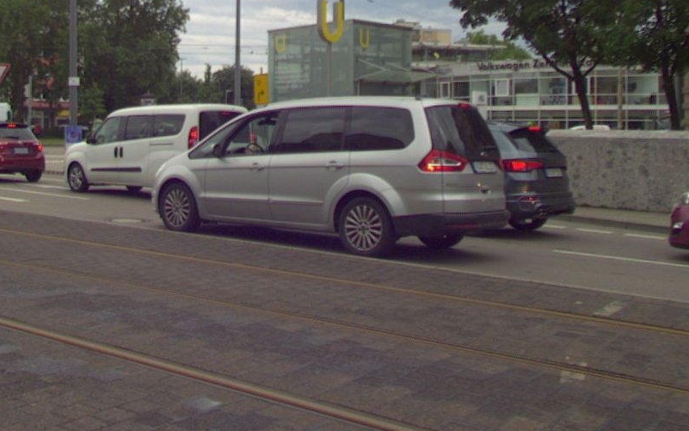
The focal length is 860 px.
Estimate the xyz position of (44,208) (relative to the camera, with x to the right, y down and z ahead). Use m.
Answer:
(-4.97, -0.07, 13.81)

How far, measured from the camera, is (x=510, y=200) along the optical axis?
30.4ft

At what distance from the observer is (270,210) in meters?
10.1

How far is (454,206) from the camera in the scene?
29.2 feet

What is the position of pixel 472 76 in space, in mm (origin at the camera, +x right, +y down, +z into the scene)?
(11254, -12069, 78555)

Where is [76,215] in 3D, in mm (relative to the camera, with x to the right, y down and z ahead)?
(-4099, 38, 12843)

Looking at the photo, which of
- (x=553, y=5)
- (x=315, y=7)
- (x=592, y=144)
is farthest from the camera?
(x=553, y=5)

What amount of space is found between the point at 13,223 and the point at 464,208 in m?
6.01

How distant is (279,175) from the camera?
32.7 ft

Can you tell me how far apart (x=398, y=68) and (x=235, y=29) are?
96.6ft

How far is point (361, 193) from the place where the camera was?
30.7 feet

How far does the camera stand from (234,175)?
1034 cm

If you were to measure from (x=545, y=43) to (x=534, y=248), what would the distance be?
24.0 m

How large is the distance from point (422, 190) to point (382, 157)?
1.77ft

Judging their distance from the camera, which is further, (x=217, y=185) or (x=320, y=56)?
(x=320, y=56)

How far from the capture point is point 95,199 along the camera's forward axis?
641 inches

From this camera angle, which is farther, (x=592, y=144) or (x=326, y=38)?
(x=326, y=38)

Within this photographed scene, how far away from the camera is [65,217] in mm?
11679

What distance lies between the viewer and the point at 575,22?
3661cm

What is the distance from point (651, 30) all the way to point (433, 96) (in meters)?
23.3

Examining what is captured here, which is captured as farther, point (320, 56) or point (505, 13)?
point (505, 13)

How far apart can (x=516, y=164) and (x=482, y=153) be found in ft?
2.26

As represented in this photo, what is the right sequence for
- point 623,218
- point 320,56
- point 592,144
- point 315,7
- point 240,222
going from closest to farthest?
point 240,222 < point 623,218 < point 592,144 < point 315,7 < point 320,56
